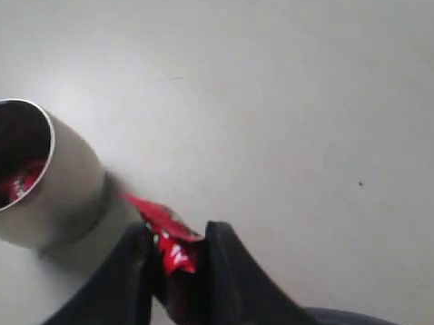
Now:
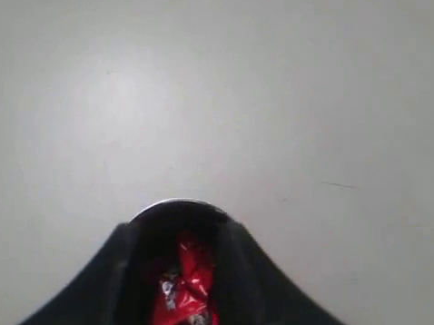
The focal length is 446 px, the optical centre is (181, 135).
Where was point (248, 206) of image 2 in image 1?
[101, 116]
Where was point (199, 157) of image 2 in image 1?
[57, 90]
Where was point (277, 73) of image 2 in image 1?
[113, 4]
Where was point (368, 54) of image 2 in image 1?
out of view
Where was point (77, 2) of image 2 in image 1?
out of view
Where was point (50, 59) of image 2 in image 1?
out of view
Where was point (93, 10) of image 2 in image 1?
out of view
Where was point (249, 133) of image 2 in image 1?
[96, 59]
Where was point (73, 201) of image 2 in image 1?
out of view
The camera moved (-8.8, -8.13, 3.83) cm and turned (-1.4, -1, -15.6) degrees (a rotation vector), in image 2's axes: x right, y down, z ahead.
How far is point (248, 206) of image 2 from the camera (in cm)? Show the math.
In image 1: (101, 116)
Lens distortion: small
With the camera's turn undone = (101, 116) rotated by (1.4, 1, 15.6) degrees = (118, 86)
Shift in x = 118 − 248 = -130 px
Pixels from centre = 118 − 181 = -63 px
Depth = (focal length × move right − pixels from centre × move ahead) / shift = (446 × (-8.8) − (-63) × 3.83) / (-130) = (-3924.8 − (-241.29)) / (-130) = -3683.51 / (-130) = 28.3 cm
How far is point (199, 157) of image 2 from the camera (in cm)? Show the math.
In image 1: (57, 90)
Lens distortion: small
With the camera's turn undone = (57, 90) rotated by (1.4, 1, 15.6) degrees = (83, 49)
Shift in x = 83 − 199 = -116 px
Pixels from centre = 83 − 181 = -98 px
Depth = (focal length × move right − pixels from centre × move ahead) / shift = (446 × (-8.8) − (-98) × 3.83) / (-116) = (-3924.8 − (-375.34)) / (-116) = -3549.46 / (-116) = 30.6 cm
